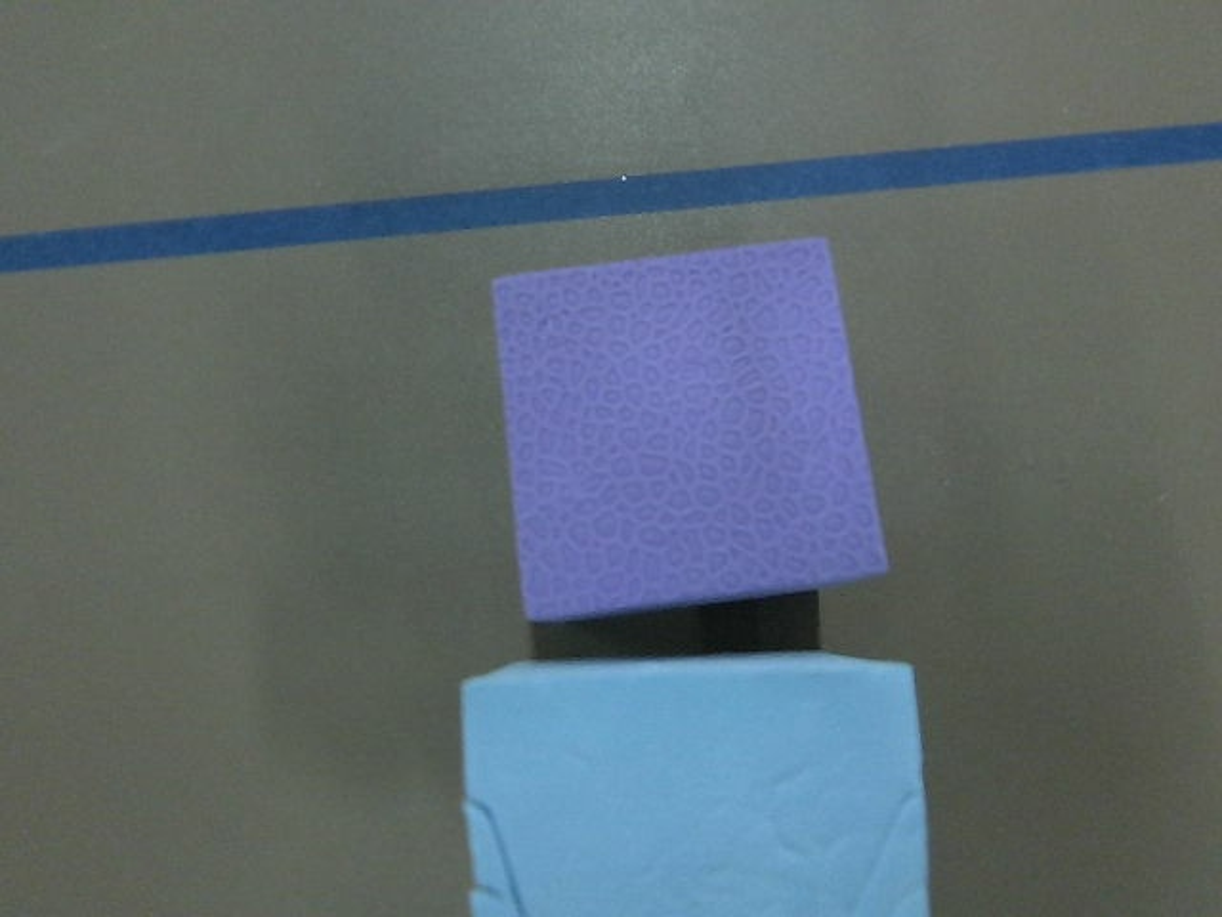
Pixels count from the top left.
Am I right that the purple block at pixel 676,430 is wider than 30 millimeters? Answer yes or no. yes
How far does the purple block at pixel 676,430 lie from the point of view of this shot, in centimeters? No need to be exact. 15 centimeters
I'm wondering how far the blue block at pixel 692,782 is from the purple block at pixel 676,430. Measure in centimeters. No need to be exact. 6 centimeters
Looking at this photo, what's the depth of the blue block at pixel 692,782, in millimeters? 126 millimeters
